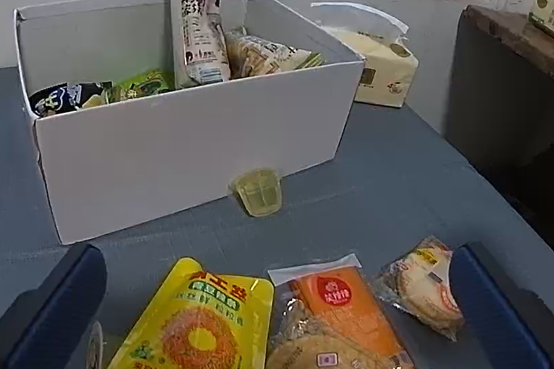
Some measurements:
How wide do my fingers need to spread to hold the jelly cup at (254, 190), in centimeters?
4.2 cm
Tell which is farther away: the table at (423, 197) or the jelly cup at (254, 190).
the table
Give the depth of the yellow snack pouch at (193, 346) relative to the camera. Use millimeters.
214 mm
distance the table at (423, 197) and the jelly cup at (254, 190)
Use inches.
7.4 in
